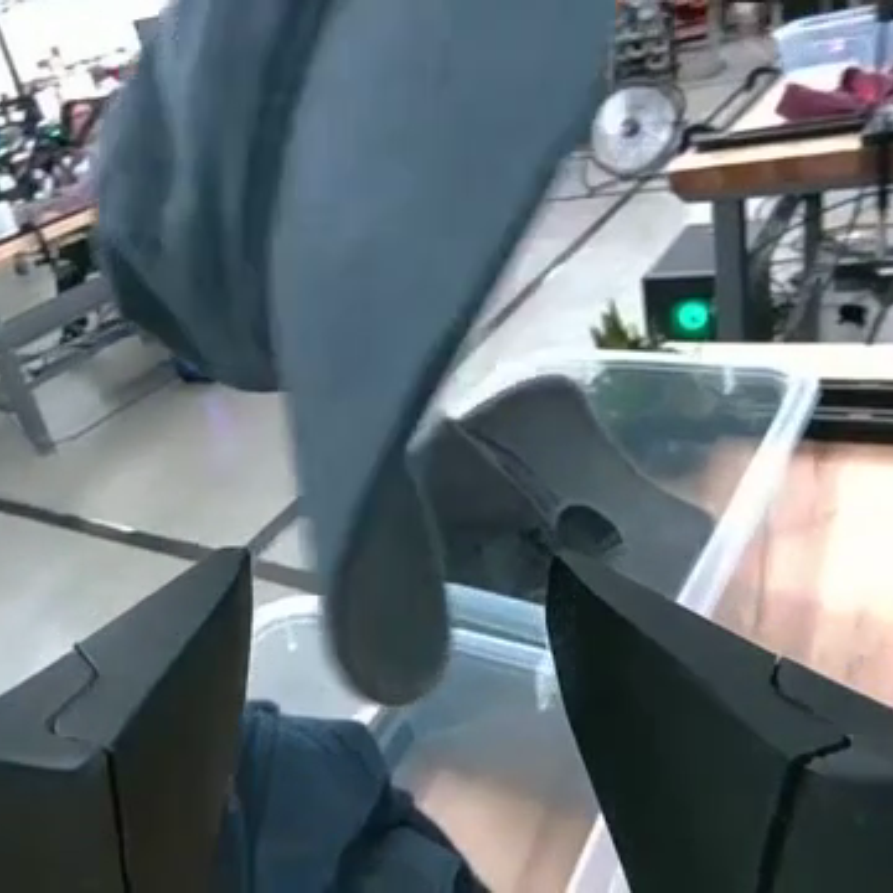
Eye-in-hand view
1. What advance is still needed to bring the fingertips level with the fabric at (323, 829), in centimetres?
15.0 cm.
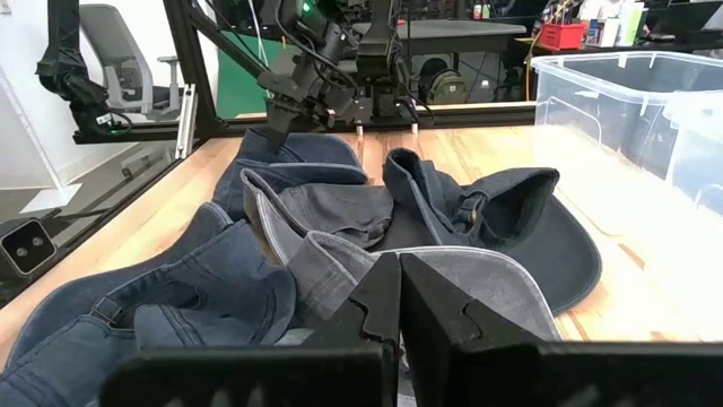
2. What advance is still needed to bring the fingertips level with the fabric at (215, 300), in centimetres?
14.2 cm.
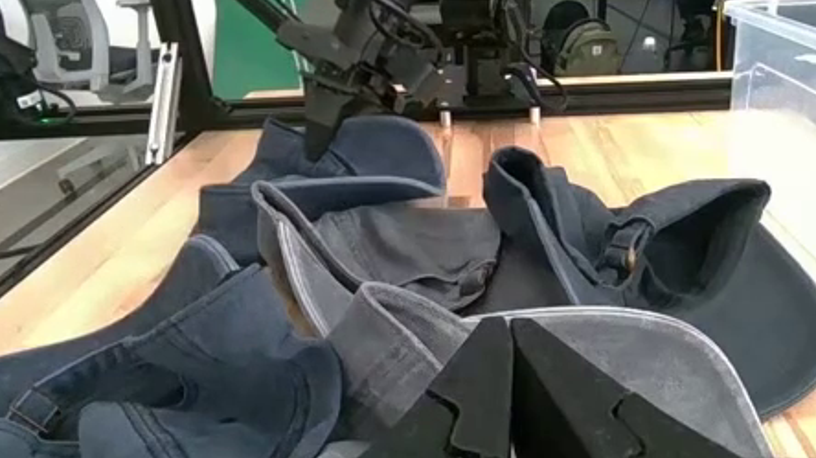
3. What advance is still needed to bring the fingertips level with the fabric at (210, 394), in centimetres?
14.2 cm.
